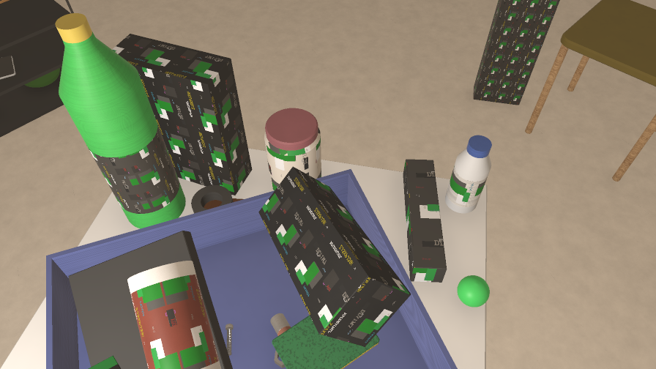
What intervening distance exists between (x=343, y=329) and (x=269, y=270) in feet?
0.70

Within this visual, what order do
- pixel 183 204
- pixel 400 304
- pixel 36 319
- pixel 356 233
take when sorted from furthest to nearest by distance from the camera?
pixel 183 204, pixel 36 319, pixel 356 233, pixel 400 304

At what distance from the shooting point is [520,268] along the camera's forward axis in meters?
1.65

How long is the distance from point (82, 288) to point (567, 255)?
5.223 ft

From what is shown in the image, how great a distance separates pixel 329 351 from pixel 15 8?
87.31 inches

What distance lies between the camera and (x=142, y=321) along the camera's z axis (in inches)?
18.41

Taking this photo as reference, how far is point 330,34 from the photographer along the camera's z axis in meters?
2.54

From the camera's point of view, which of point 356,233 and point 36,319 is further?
point 36,319

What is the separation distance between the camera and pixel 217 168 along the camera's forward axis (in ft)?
2.32

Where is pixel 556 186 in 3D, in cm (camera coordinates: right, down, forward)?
(88.1, 0.7, 188.0)

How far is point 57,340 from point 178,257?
16.2cm

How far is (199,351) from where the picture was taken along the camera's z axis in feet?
1.52

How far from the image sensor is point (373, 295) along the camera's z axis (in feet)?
1.50

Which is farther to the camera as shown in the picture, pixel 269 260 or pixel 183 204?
pixel 183 204

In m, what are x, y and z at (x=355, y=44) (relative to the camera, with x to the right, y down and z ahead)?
(0.140, -0.714, 2.479)

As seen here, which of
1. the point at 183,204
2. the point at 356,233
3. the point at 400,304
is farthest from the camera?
the point at 183,204

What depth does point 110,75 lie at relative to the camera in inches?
20.64

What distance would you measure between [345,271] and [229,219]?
24.5 centimetres

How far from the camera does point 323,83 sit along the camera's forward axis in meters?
2.28

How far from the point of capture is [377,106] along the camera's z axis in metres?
2.18

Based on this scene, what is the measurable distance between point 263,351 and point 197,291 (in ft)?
0.48

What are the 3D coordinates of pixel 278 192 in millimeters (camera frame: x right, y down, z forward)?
(-61, 10, 605)

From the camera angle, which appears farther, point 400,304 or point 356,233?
point 356,233
